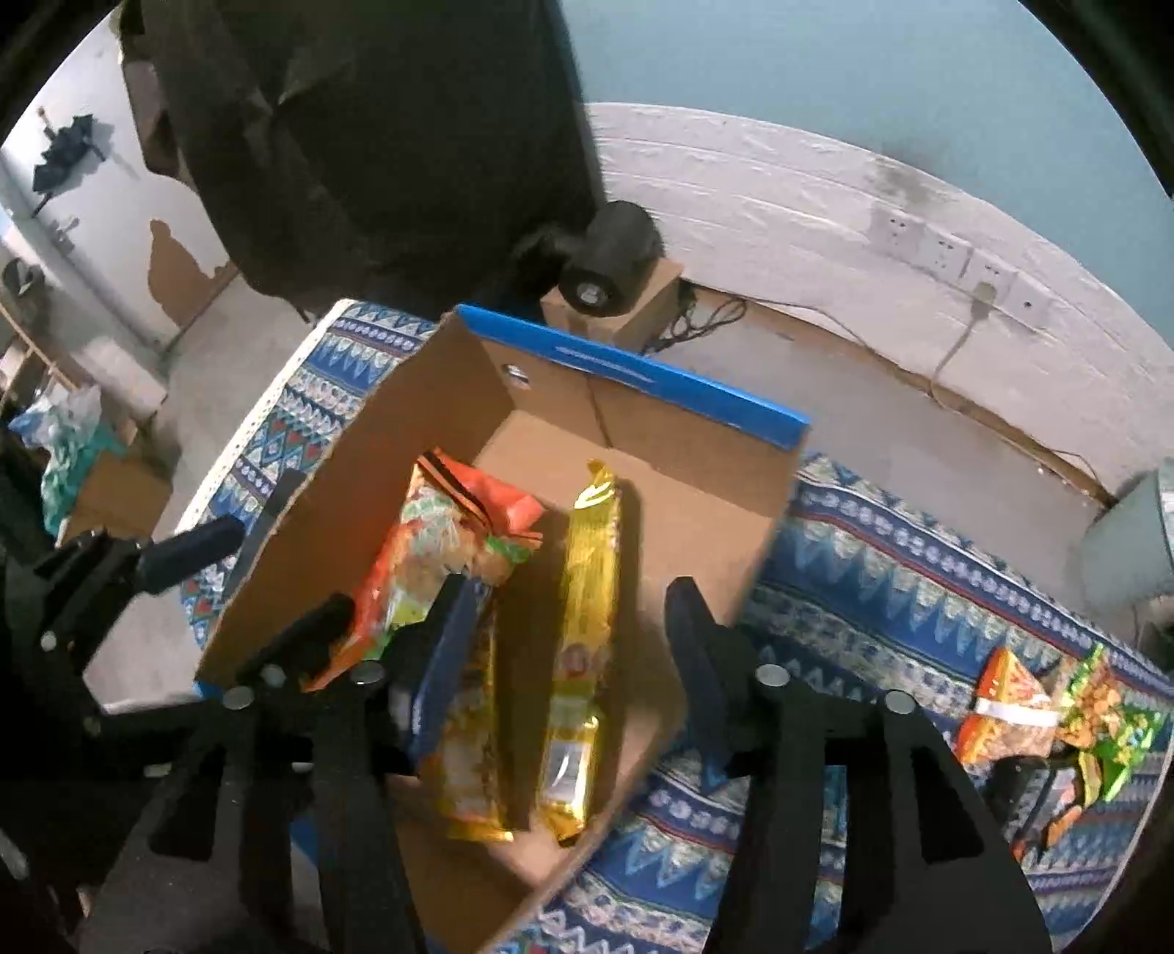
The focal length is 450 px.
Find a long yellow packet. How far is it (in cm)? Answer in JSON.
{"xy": [588, 588], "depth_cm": 23.9}
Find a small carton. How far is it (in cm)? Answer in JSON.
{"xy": [634, 326], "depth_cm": 76.4}
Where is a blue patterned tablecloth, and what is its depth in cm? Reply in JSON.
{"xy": [881, 588], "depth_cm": 22.8}
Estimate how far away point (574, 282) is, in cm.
71.4
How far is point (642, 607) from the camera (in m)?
0.272
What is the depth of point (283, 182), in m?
0.371
